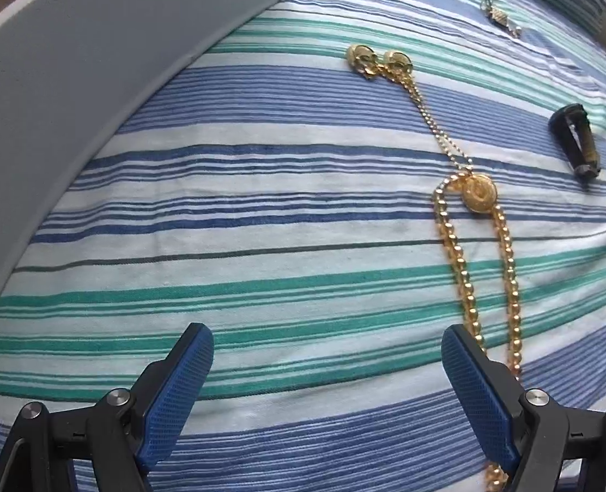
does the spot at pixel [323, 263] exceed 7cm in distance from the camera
Yes.
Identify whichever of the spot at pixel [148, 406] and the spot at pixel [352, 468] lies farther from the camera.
The spot at pixel [352, 468].
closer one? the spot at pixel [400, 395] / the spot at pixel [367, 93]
The spot at pixel [400, 395].
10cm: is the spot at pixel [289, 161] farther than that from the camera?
Yes.
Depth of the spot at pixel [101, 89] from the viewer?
13.0cm.
